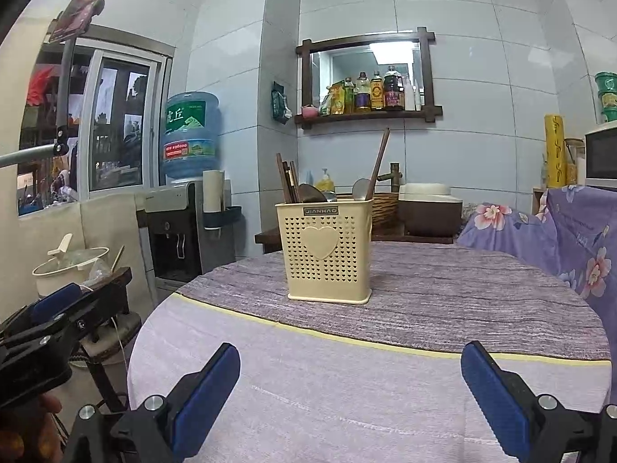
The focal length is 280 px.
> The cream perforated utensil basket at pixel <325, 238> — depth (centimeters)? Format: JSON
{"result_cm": 39.8}
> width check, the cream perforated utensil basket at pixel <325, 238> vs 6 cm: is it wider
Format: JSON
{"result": true}
